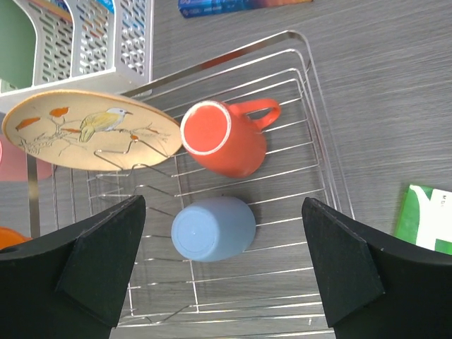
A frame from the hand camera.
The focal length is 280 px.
Q1. Can you tell how far the orange mug at pixel (x=224, y=140) is from the camera in inches? Number only.
A1. 10.6

Q2. How far in front of the tool tip does the matte grey-blue cup sit along the gripper's pointing direction, ignoring sideways offset in inches? Number only.
A2. 1.6

Q3. Would the gripper still be short of the bird-patterned plate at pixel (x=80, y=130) after advancing 5 in in the direction it points?
A3. Yes

